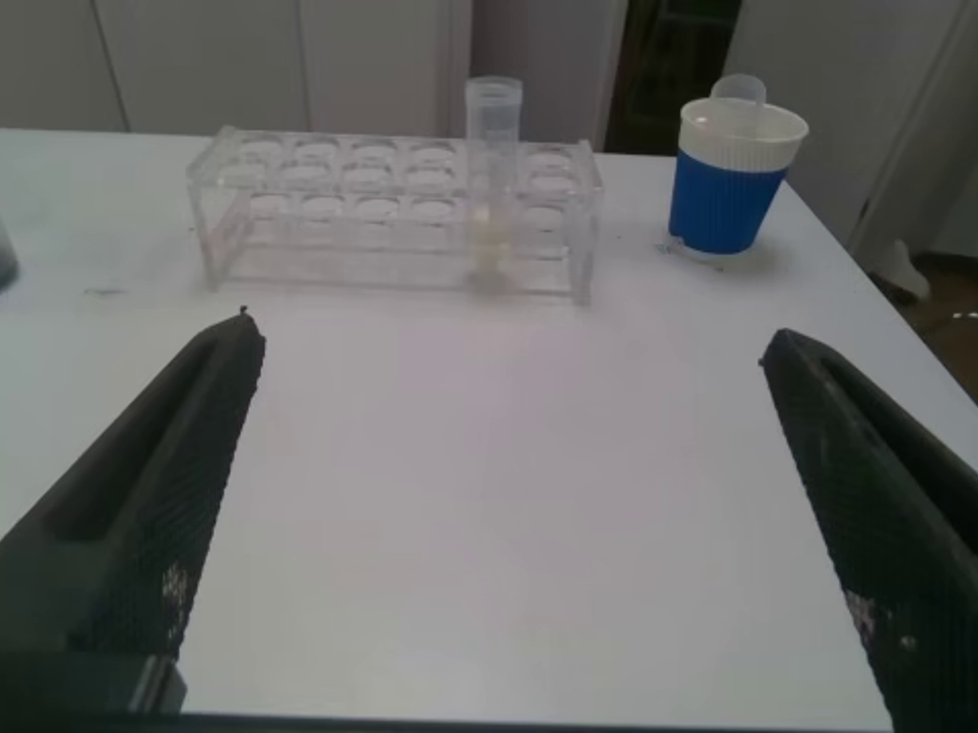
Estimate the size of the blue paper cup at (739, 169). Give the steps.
Actual size ≈ 9.8 cm
Opposite edges: (730, 254), (747, 100)
Size in the image = √((747 - 730)² + (254 - 100)²) = 155 px
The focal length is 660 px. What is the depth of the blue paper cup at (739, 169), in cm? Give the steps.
Depth = focal length · actual size / size in the image = 660 · 9.8 / 155 = 41.7 cm
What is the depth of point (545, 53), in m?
1.18
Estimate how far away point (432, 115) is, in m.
1.09
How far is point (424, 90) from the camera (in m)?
1.08
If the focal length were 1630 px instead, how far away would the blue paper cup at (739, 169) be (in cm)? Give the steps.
Depth = focal length · actual size / size in the image = 1630 · 9.8 / 155 = 103.1 cm
